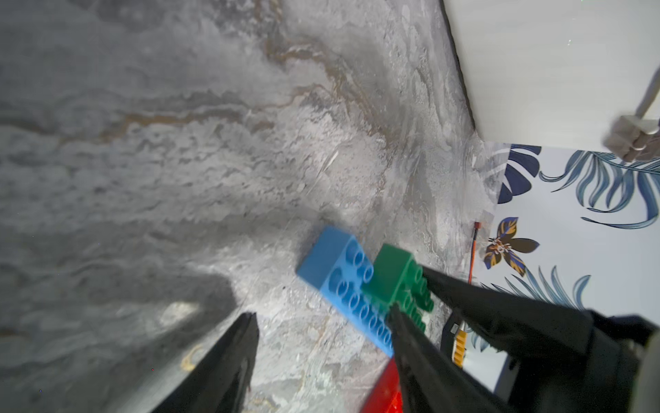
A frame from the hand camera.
camera-to-point (x=200, y=332) distance = 4 inches
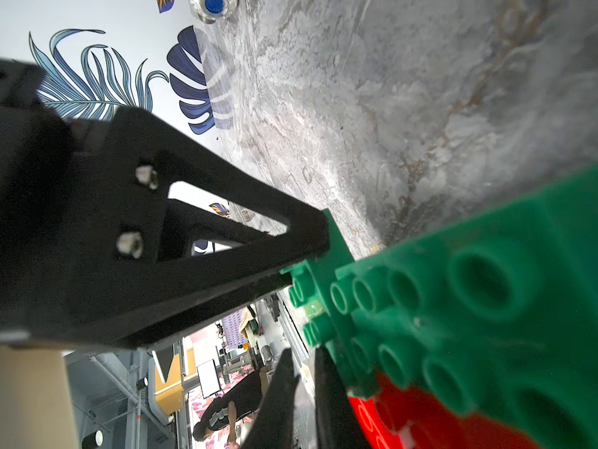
camera-to-point (x=287, y=394) distance = 3 inches
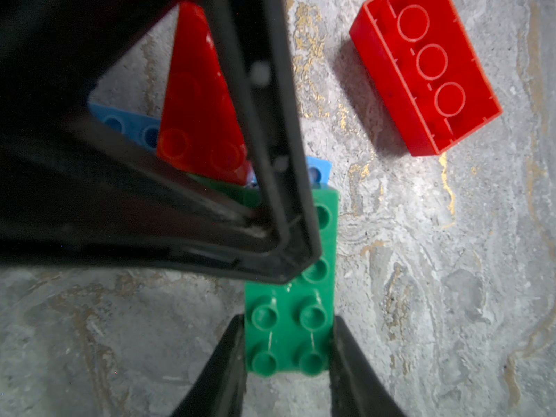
camera-to-point (x=147, y=311) distance = 5 inches
